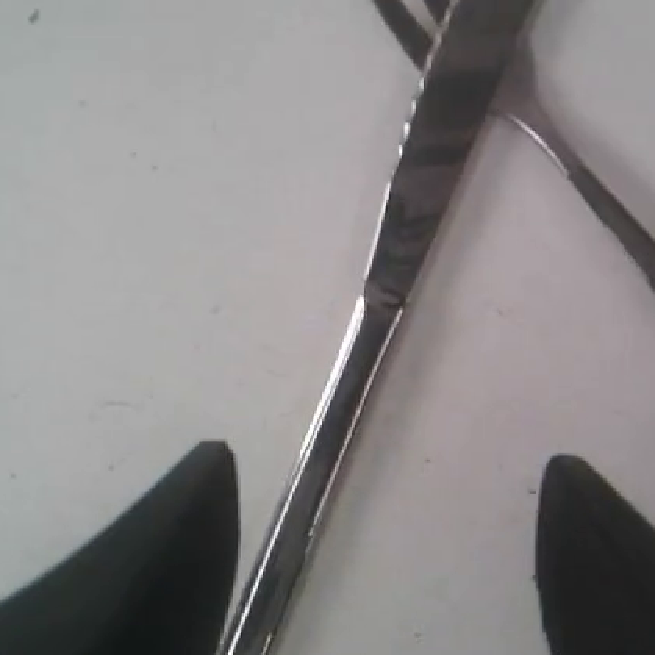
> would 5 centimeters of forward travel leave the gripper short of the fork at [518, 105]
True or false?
true
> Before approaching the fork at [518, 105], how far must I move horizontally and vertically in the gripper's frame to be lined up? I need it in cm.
right 2.9 centimeters, up 6.0 centimeters
